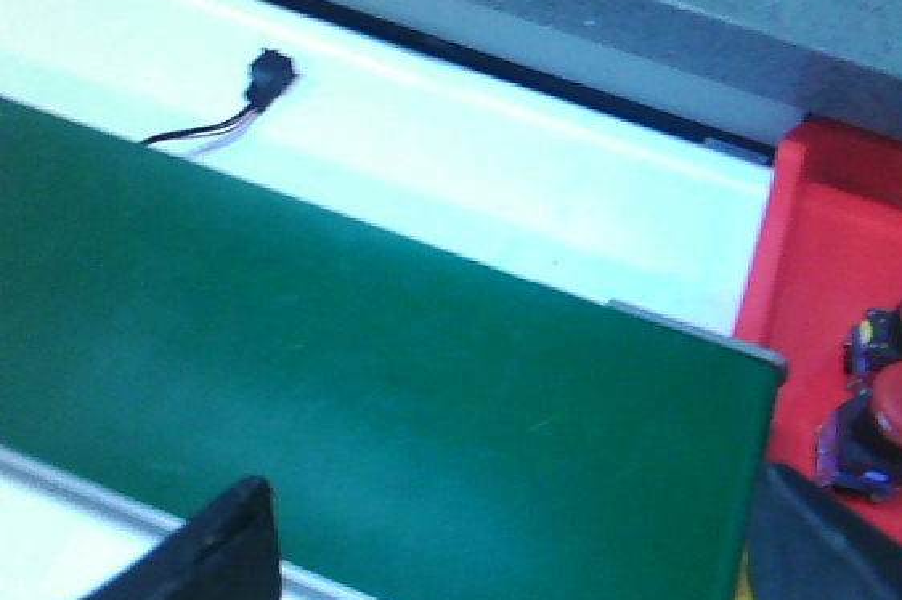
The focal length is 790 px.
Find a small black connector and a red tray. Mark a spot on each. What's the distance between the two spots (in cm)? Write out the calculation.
Small black connector: pixel (273, 76), depth ≈ 46.6 cm
Red tray: pixel (864, 209), depth ≈ 45.8 cm
Gap in the image plane ≈ 35.1 cm
Depth gap = 46.6 − 45.8 = 0.8 cm
Total distance = √(gap in the image plane² + depth gap²) = √(35.1² + 0.8²) = 35.1 cm
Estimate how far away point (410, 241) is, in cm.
34.8
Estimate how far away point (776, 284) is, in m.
0.401
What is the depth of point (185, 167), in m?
0.359
